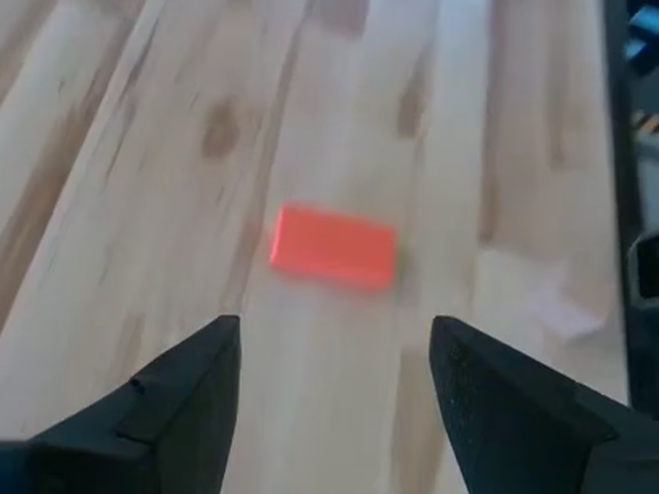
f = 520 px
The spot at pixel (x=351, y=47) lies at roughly 334 mm from the camera.
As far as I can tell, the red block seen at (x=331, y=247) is 259 mm from the camera.
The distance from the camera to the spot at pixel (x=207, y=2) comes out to 315 mm.
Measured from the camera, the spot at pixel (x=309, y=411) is 240 mm away.
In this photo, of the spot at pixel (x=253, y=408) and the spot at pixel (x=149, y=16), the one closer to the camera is the spot at pixel (x=253, y=408).
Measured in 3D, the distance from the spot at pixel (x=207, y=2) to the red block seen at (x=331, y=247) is 178 mm.
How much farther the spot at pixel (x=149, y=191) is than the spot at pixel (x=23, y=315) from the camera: 39 mm.
